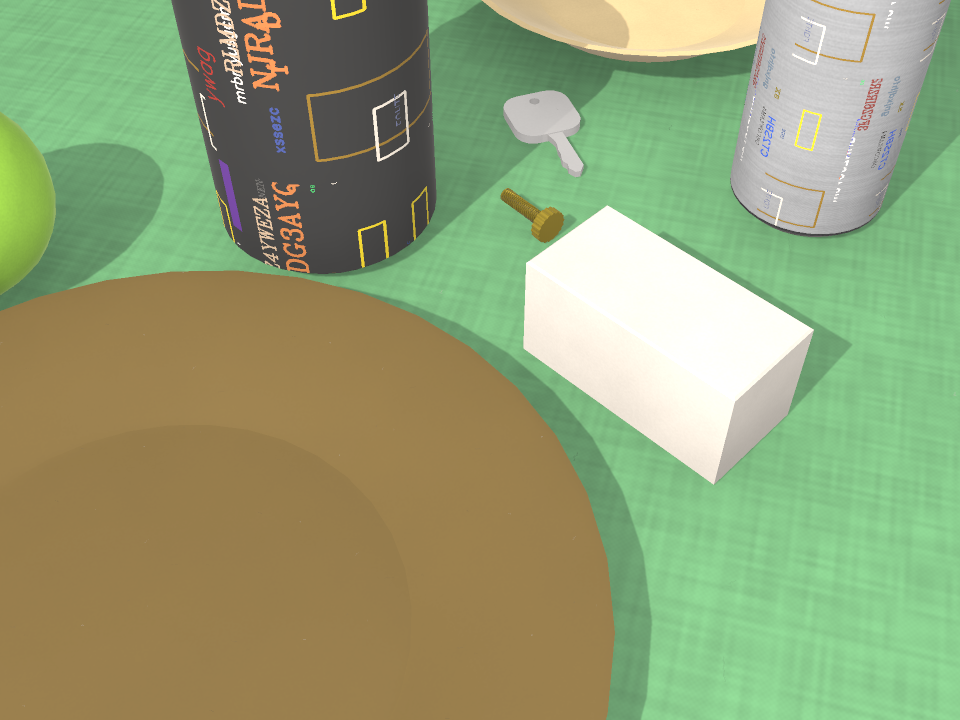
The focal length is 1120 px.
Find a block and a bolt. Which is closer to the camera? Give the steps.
Block: pixel (663, 340), depth ≈ 30.2 cm
Bolt: pixel (540, 219), depth ≈ 37.7 cm
Depths: 30.2 < 37.7
Closer to the camera: block
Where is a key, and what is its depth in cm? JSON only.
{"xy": [546, 123], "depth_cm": 42.4}
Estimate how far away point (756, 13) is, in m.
0.467
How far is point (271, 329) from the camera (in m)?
0.339
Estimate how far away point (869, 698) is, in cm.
27.4
